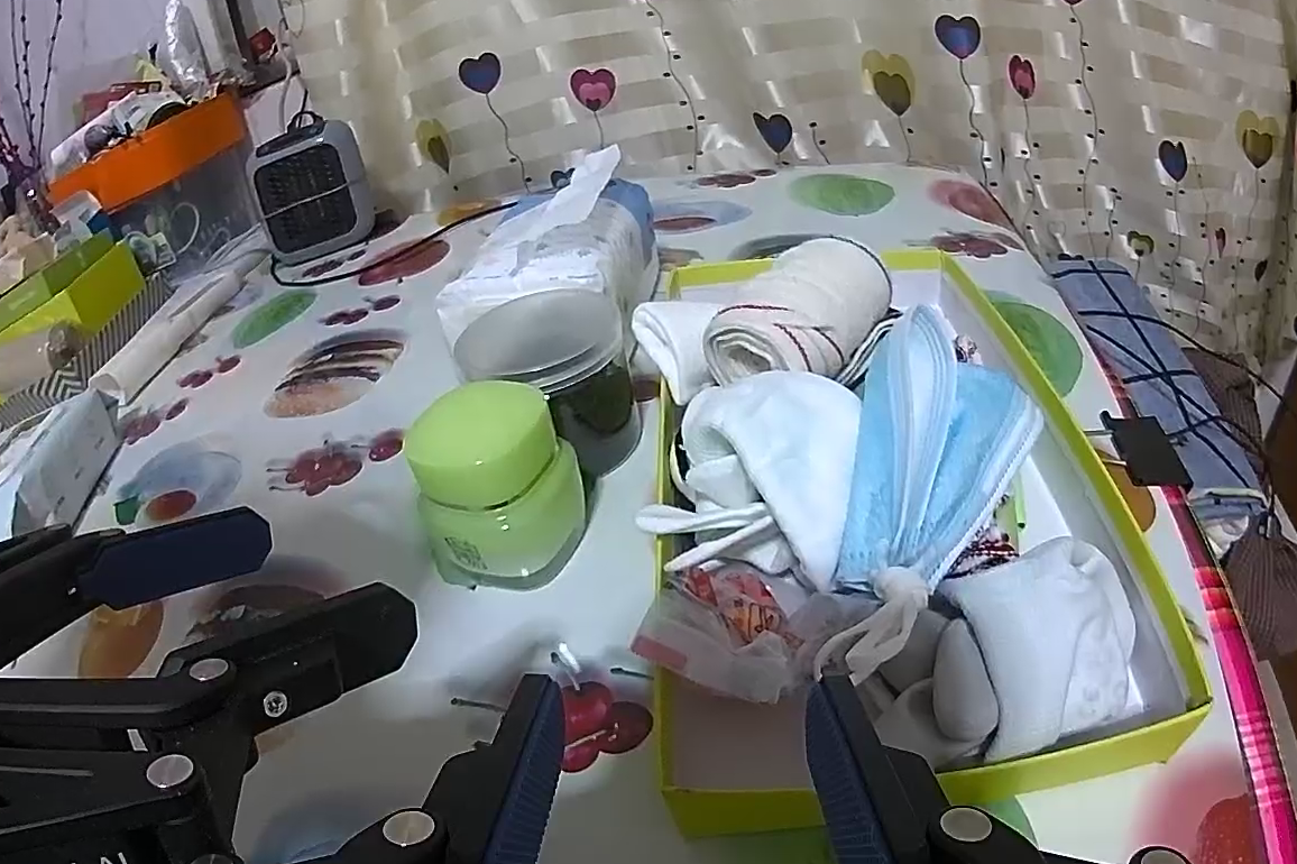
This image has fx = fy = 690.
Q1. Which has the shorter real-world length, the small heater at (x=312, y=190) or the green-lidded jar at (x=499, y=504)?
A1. The green-lidded jar

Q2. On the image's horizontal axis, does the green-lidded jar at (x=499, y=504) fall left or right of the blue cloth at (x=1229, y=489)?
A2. Left

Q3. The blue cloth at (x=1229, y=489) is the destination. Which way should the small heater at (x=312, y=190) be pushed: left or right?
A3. Right

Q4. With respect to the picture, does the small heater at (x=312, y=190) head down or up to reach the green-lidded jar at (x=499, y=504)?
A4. Down

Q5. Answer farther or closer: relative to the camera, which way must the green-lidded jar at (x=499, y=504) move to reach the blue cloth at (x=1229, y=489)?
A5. Farther

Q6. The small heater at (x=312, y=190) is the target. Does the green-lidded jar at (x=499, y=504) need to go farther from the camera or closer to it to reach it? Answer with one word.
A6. Farther

